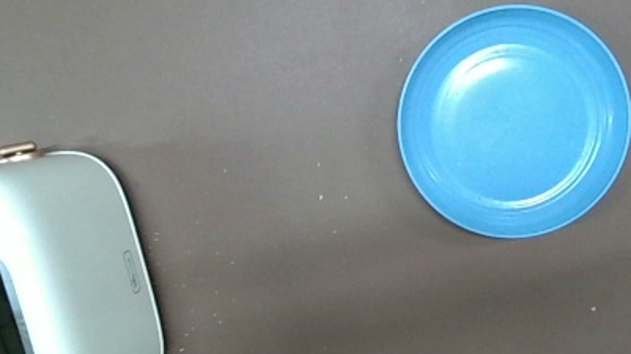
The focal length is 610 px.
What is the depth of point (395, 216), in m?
0.555
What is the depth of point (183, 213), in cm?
56.3
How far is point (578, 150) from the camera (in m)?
0.531
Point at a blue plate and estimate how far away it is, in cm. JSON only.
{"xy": [515, 109], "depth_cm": 53.1}
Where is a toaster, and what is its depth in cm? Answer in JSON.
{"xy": [29, 243], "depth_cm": 40.9}
